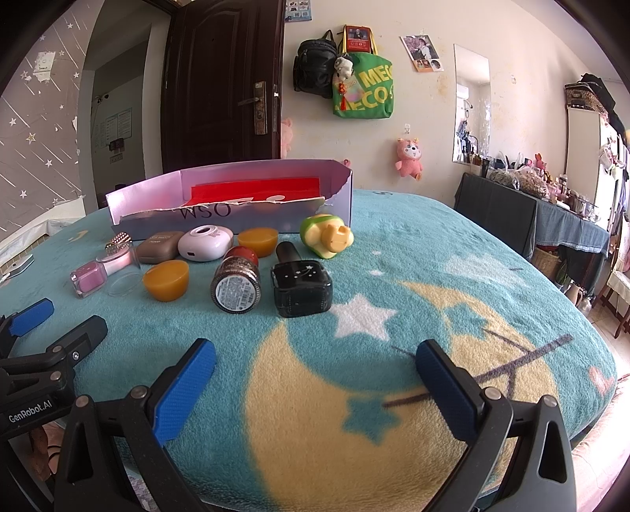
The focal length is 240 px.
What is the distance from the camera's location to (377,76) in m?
0.868

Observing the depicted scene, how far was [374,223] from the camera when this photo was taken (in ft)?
0.942

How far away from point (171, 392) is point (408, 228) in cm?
29.1

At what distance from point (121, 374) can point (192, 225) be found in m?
0.187

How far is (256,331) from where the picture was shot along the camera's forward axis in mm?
126

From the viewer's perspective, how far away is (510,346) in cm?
10.5

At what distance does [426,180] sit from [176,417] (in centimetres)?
155.8

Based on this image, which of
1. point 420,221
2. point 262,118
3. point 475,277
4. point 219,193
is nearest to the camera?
point 475,277

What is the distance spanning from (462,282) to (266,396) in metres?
0.163

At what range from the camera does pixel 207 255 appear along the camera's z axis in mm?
189

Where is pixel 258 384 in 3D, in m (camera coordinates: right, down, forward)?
(-0.025, 0.049, 0.096)

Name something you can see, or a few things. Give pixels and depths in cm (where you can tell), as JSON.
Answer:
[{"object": "blanket", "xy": [453, 284], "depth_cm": 16.5}, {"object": "black bottle", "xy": [301, 288], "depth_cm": 13.1}, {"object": "green-yellow toy", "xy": [326, 235], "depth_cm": 18.9}, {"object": "glitter jar", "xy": [235, 286], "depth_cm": 13.3}, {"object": "brown compact", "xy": [160, 246], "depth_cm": 19.0}, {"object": "dark side table", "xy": [551, 232]}]

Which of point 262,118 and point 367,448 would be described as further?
point 262,118

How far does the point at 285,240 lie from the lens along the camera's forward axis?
239 mm

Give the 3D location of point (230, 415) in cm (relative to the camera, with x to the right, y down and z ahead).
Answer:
(-3.4, 5.8, 8.1)

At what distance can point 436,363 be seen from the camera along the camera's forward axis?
3.32 inches

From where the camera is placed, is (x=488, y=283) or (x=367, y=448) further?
(x=488, y=283)

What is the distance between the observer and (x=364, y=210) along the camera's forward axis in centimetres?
34.2
